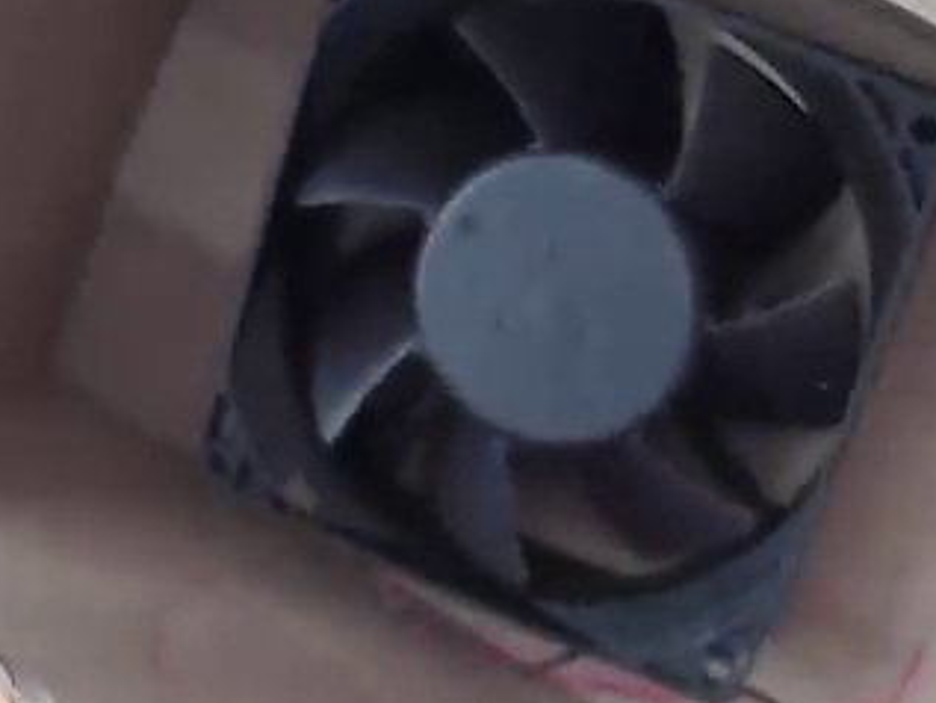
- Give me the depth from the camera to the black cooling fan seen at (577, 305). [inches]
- Around 8.9 inches.
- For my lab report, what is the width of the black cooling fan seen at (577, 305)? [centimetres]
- 8.9 centimetres wide.
